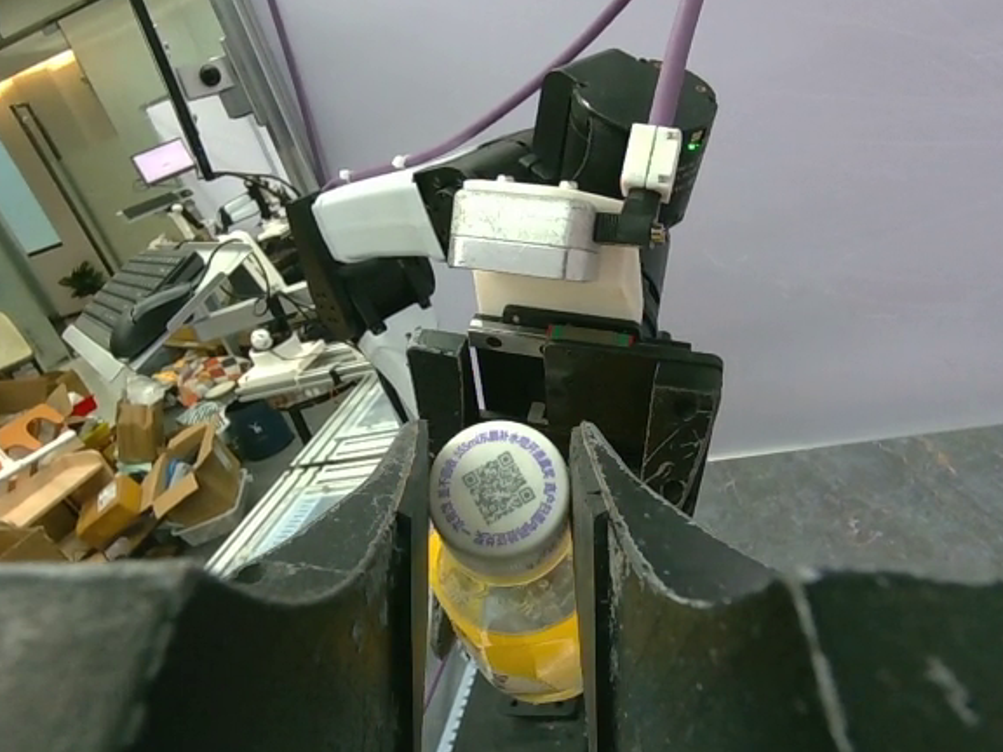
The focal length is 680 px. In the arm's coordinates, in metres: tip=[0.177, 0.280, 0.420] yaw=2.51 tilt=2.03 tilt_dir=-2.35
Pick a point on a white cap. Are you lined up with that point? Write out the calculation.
White cap: at (500, 474)
Spot straight below the gripper: (504, 436)
Error right in the picture ~ -0.001 m
Error up in the picture ~ -0.013 m
Picture right, in the arm's axes = (cos(yaw), sin(yaw)) = (cos(2.51), sin(2.51)) = (-0.807, 0.590)
Picture up, in the arm's axes = (-sin(yaw), cos(yaw)) = (-0.590, -0.807)
Move = error right * picture right + error up * picture up = -0.001 * (-0.807, 0.590) + (-0.013) * (-0.590, -0.807) = (0.008, 0.010) m
New position = tip + move = (0.177, 0.280) + (0.008, 0.010) = (0.185, 0.290) m
Distance to move = sqrt(0.008**2 + 0.010**2) = 0.013 m
Lined up (within 0.02 m)? 0.013 < 0.02, so yes
